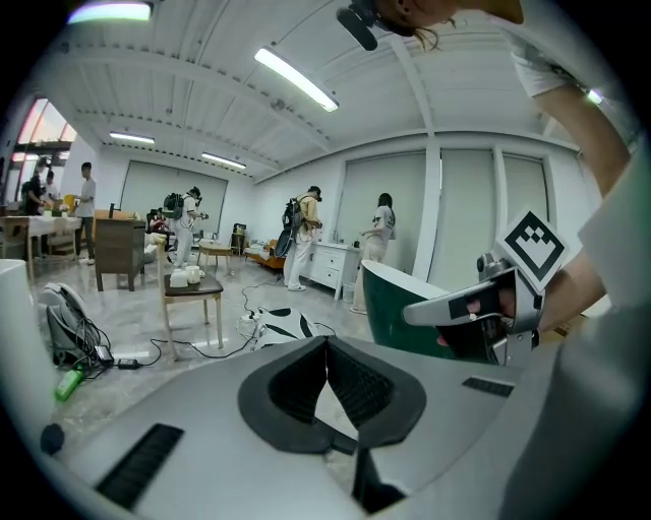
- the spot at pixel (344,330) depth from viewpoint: 1.39 meters
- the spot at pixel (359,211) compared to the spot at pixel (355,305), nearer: the spot at pixel (355,305)
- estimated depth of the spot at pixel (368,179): 2.61 meters
